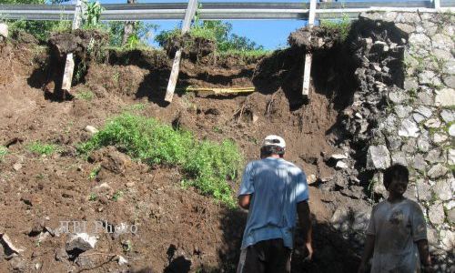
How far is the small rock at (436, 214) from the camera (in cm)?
768.4
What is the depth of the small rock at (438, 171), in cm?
813.3
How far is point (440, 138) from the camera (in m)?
8.492
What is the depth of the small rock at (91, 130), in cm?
966.4
